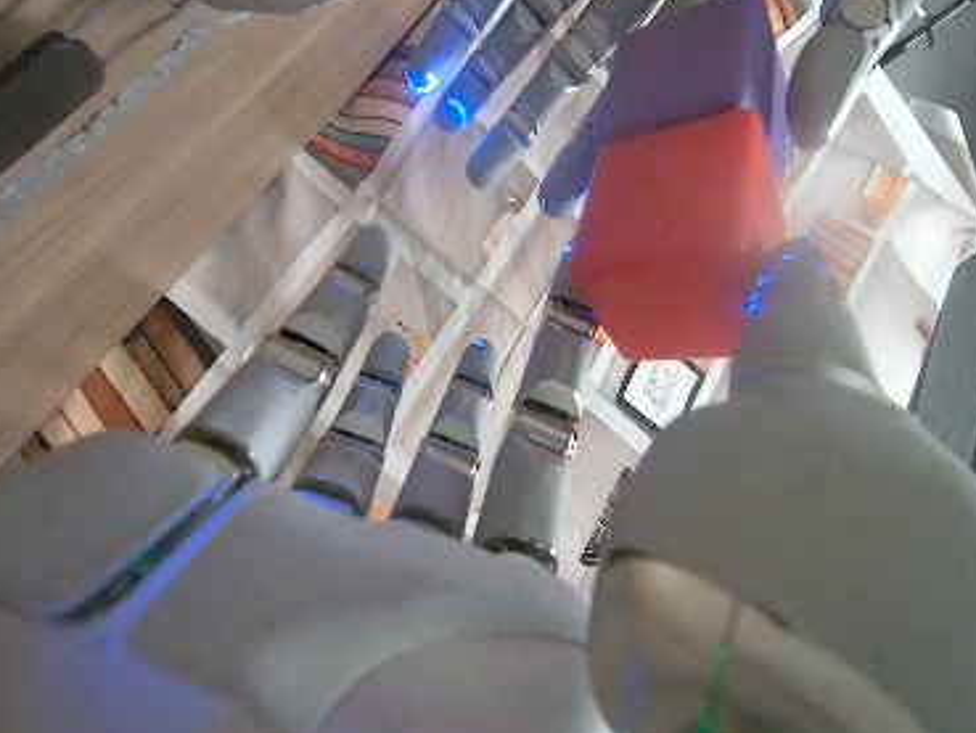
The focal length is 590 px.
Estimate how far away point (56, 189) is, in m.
0.285
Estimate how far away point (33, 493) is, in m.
0.062
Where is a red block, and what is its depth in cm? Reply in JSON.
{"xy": [678, 226], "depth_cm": 12.6}
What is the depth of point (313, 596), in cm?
6.1
